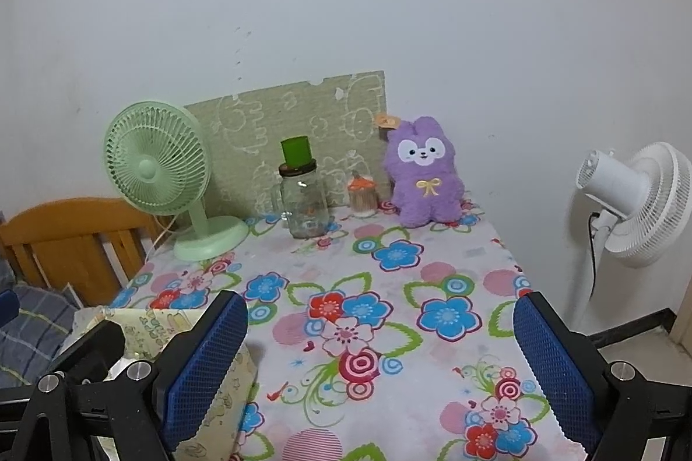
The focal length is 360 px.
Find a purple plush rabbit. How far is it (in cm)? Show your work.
Position in the image: (419, 154)
Edges: (393, 179), (454, 165)
Size in the image = sqrt((454 - 393)^2 + (179 - 165)^2) = 63 px
Physical size ≈ 12.0 cm
Distance = focal length * physical size / size in the image = 360 * 12.0 / 63 = 68.6 cm
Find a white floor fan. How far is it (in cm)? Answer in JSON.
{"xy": [646, 196], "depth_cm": 60.0}
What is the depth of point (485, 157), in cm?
77.7
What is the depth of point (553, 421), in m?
0.260
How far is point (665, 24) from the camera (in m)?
0.645
